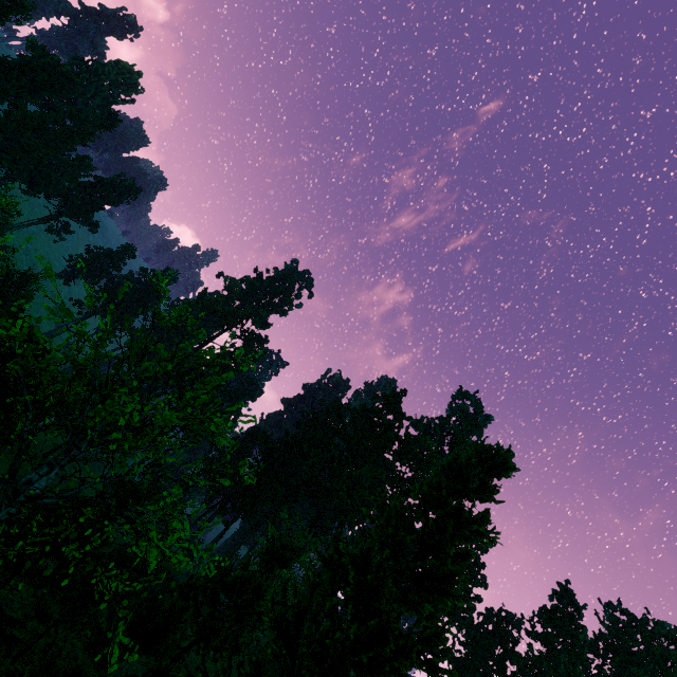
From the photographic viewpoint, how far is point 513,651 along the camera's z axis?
51.2m

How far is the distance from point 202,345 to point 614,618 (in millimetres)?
82562

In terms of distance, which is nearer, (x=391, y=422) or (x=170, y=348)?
(x=391, y=422)

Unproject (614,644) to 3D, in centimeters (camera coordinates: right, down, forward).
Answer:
(4190, 4656, 5147)

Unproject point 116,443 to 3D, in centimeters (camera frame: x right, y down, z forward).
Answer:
(-537, 255, 820)

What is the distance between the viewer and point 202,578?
2303 centimetres

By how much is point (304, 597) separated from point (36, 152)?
83.2 m

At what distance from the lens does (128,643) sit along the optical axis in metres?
7.65

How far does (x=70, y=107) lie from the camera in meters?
64.4

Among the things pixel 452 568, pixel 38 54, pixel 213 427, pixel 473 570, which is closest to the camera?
pixel 213 427

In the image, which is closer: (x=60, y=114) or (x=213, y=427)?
(x=213, y=427)

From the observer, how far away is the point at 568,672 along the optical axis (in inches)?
1766

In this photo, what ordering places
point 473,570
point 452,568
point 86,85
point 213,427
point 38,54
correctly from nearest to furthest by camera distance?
point 213,427 → point 452,568 → point 473,570 → point 38,54 → point 86,85

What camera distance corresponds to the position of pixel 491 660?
185ft

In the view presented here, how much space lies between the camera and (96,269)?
7438 cm

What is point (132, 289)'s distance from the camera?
7031 centimetres

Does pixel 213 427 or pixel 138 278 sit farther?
pixel 138 278

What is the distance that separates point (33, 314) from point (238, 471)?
59.0 metres

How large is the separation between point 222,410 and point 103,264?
1704 inches

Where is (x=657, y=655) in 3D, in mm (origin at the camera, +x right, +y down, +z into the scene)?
(44136, 43843, 46844)

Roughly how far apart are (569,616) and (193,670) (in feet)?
169

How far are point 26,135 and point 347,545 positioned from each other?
88.2 meters

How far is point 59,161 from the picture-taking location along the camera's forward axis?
6488 cm
